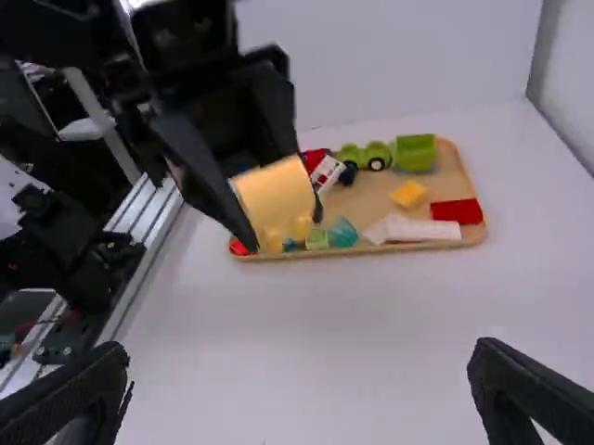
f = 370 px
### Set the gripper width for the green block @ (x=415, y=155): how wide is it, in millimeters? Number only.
66

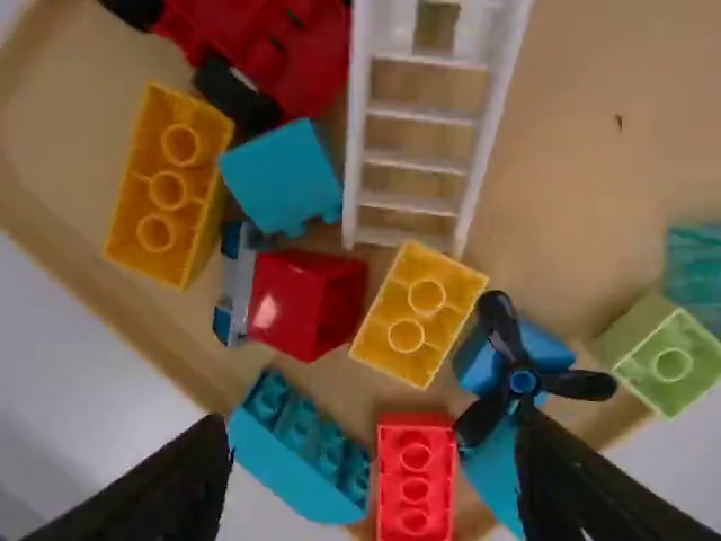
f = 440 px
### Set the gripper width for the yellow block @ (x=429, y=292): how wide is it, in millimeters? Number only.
31

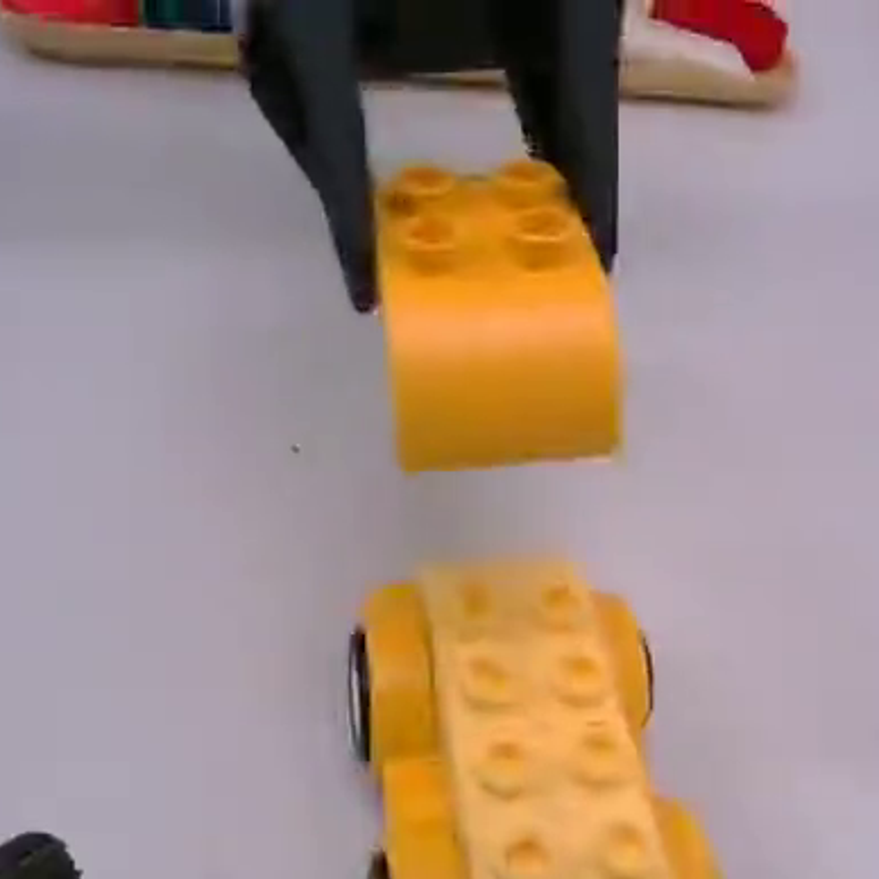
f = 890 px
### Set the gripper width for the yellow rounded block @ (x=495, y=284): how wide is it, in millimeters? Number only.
33

